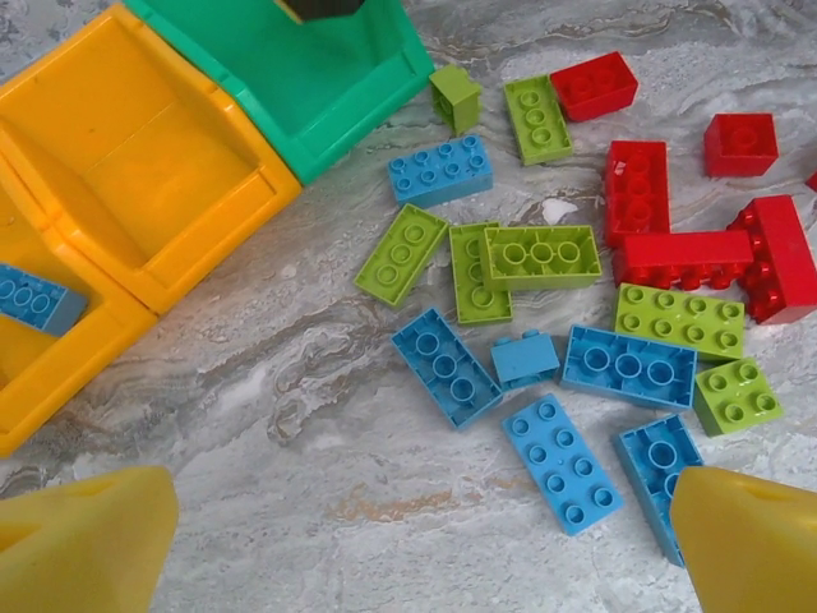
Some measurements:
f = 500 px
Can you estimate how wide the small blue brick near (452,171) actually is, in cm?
Something like 3.6 cm.

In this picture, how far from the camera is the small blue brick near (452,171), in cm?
About 31.9 cm from the camera.

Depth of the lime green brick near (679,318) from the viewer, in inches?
Its depth is about 10.5 in.

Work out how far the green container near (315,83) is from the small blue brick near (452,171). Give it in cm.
Approximately 14.8 cm.

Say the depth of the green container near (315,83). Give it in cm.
38.5 cm or so.

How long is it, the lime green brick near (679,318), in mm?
It's 65 mm long.

